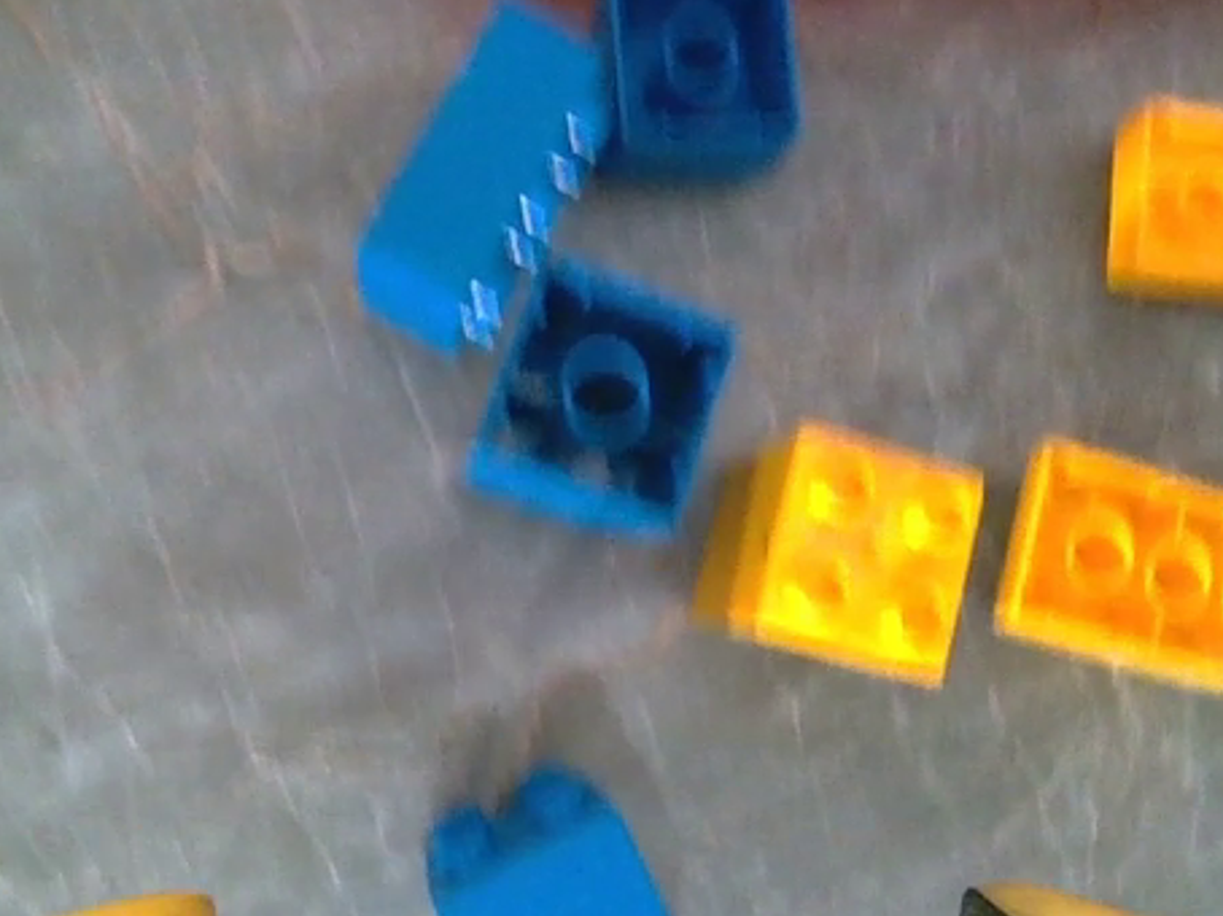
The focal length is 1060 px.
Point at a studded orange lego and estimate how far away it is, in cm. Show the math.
Position in the image: (1146, 569)
Endpoints: (1149, 675), (1203, 486)
Span in pixels = √((1203 − 1149)² + (675 − 486)²) = 197 px
Physical span ≈ 3.5 cm
Depth = focal length × physical span ÷ span in pixels = 1060 × 3.5 ÷ 197 = 18.8 cm
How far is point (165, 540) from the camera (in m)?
0.184
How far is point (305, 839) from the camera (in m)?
0.185
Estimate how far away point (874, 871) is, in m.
0.200
